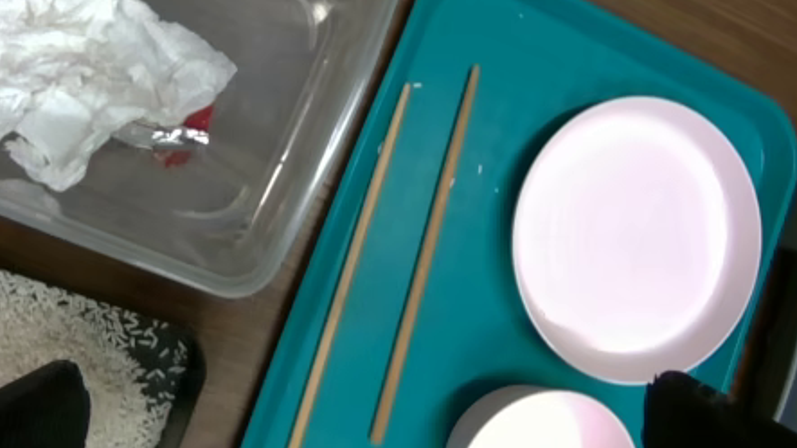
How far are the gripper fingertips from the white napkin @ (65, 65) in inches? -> 9.4 inches
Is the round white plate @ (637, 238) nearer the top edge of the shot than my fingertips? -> yes
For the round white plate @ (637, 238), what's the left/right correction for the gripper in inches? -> 7.2 inches to the right
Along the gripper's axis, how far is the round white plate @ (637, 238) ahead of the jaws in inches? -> 10.6 inches
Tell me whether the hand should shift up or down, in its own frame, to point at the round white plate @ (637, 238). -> down
